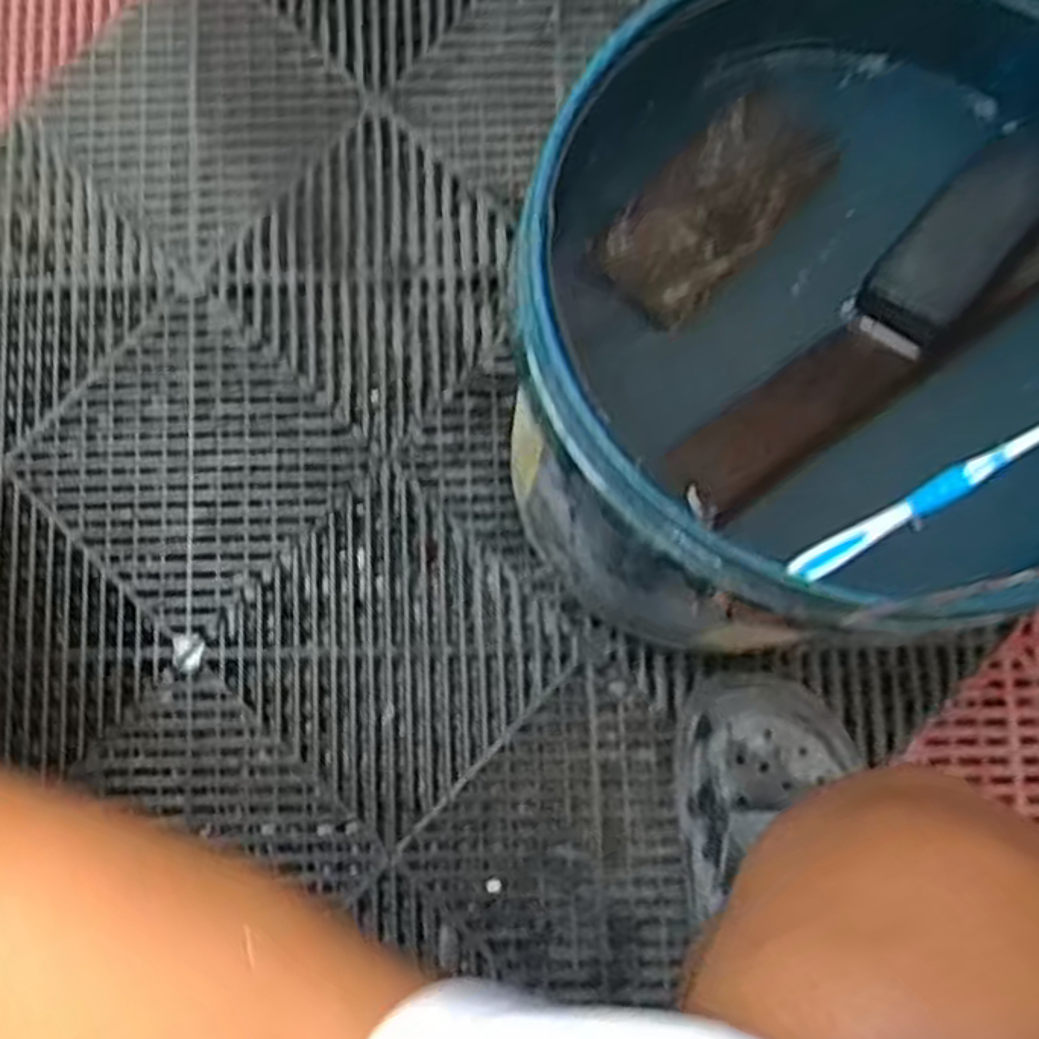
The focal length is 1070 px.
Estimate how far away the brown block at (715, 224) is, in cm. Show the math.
Endpoints: (623, 297), (803, 117)
True span ≈ 12.5 cm
Span in pixels = √((803 − 623)² + (297 − 117)²) = 255 px
Distance from the camera = focal length × true span / span in pixels = 1070 × 12.5 / 255 = 52.5 cm
